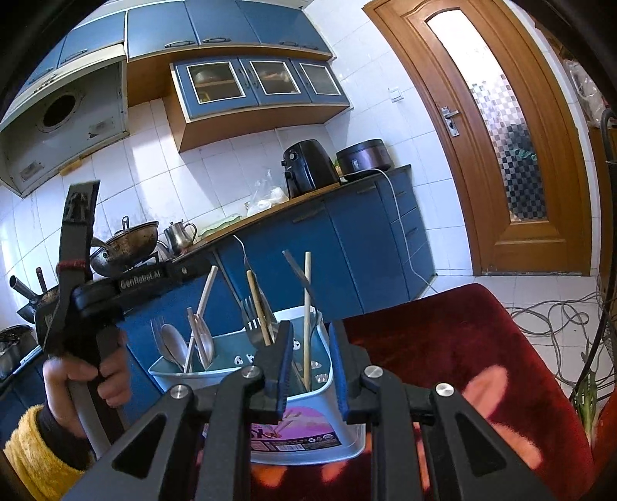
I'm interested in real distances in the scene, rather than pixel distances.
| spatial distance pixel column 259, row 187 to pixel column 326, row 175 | 340 mm |
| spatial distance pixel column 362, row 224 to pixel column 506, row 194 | 872 mm |
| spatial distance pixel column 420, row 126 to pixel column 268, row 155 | 939 mm |
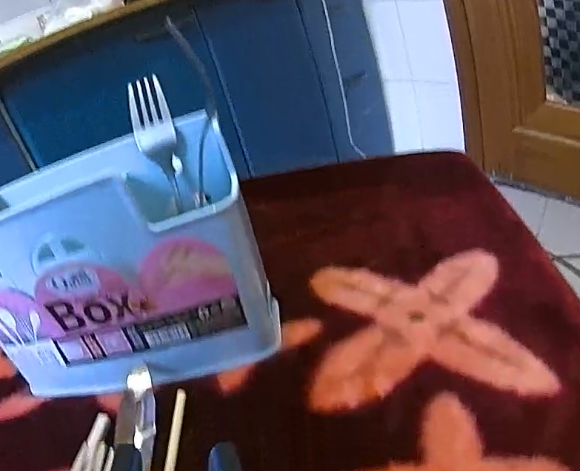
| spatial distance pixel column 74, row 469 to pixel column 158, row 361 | 85 mm |
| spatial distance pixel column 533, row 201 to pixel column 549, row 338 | 1368 mm |
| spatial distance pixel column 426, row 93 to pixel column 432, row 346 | 1457 mm |
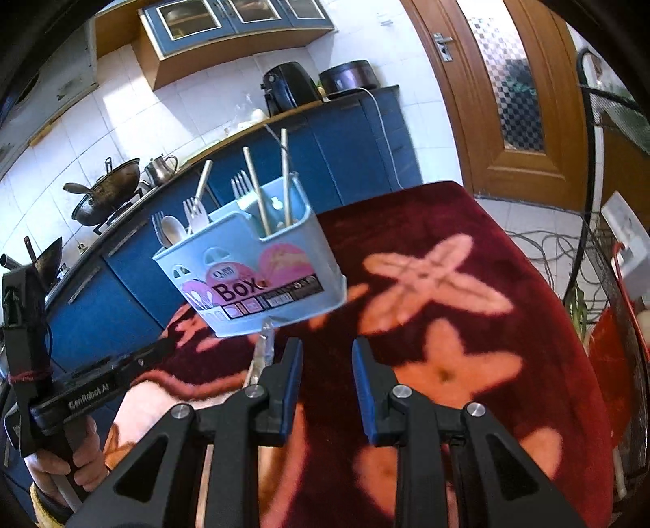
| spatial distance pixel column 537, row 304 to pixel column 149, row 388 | 470 mm |
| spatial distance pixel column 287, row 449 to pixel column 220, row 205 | 717 mm |
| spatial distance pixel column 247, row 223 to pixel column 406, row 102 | 1499 mm |
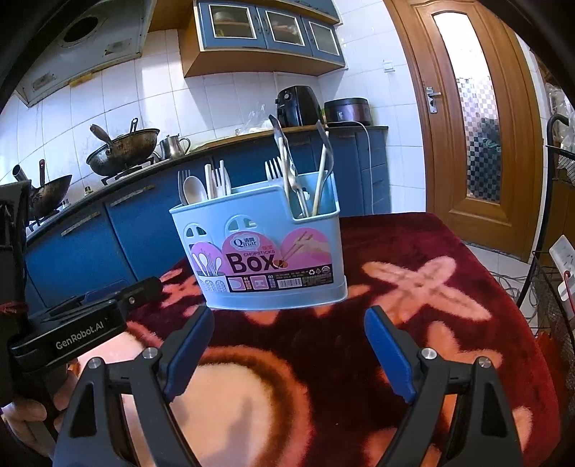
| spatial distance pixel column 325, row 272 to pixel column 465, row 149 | 1403 mm |
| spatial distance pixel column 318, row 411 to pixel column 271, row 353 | 74 mm |
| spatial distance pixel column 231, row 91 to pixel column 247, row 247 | 1313 mm |
